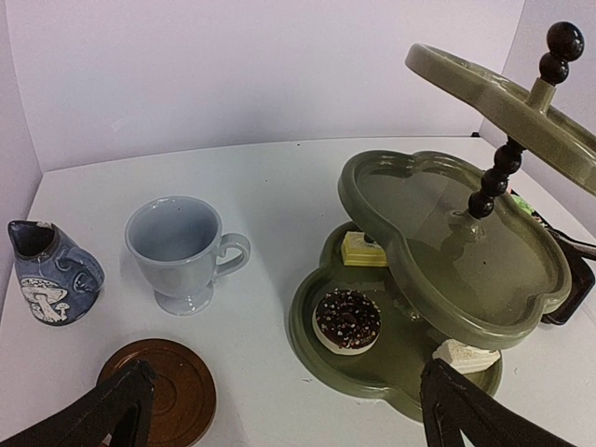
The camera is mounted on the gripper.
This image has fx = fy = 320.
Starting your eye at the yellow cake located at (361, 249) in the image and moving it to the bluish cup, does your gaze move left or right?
left

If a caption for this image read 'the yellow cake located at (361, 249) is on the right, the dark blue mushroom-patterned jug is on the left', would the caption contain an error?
no

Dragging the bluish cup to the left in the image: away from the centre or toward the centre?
away from the centre

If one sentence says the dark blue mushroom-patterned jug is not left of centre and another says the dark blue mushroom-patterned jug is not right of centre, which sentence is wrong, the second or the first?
the first

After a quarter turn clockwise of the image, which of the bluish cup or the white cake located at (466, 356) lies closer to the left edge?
the white cake

